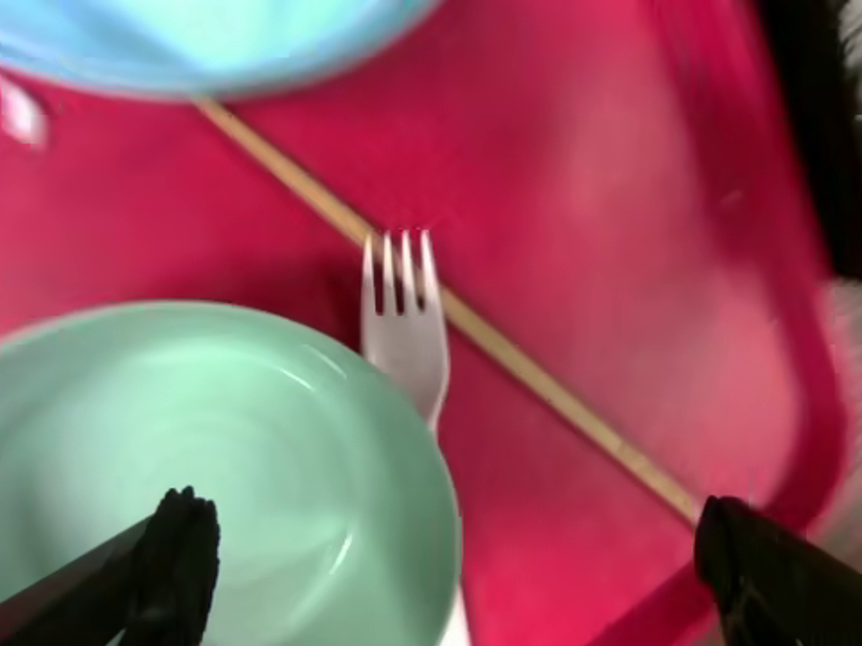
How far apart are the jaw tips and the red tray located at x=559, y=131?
13.7 cm

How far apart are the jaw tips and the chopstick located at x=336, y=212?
10.0 cm

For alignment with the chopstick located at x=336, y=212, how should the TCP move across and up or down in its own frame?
3.5 cm to the left / 2.9 cm up

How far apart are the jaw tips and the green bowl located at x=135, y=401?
9.8 cm

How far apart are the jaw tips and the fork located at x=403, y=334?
8.3 cm

